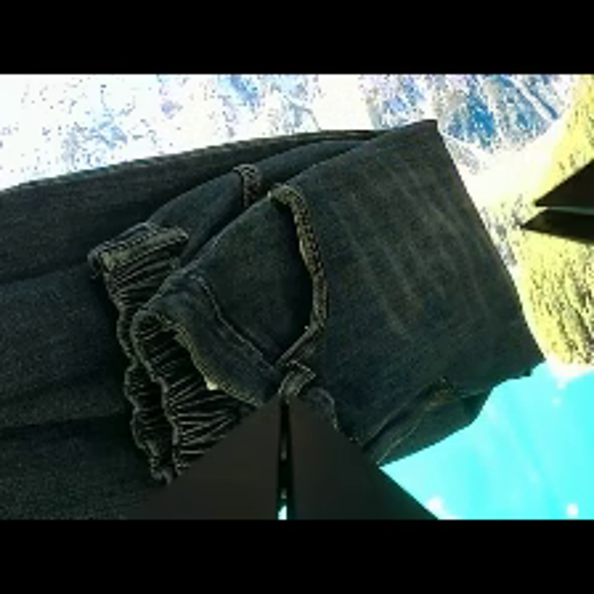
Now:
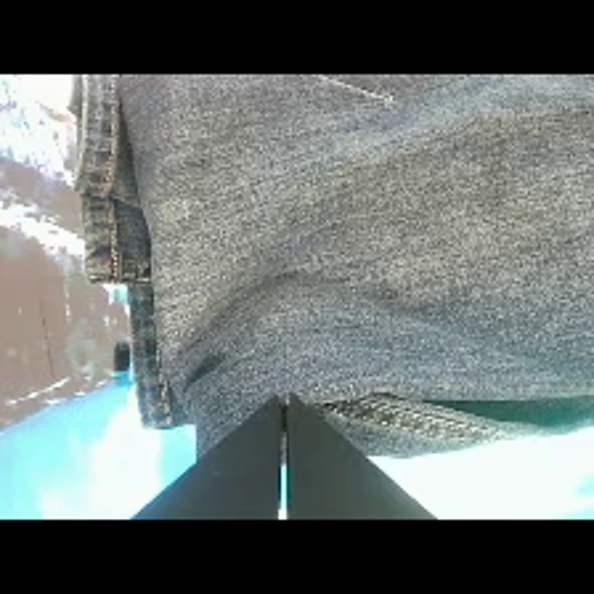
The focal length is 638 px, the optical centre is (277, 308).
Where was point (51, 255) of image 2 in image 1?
out of view
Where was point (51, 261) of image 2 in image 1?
out of view
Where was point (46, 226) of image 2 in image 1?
out of view
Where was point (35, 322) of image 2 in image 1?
out of view
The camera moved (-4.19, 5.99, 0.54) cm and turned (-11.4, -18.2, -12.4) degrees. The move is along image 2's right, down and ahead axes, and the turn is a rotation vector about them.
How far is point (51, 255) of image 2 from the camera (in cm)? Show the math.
Same point in image 1: out of view, so can't triangulate
Estimated depth ≈ 36.8 cm
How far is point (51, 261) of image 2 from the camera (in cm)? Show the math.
Same point in image 1: out of view, so can't triangulate
Estimated depth ≈ 36.9 cm
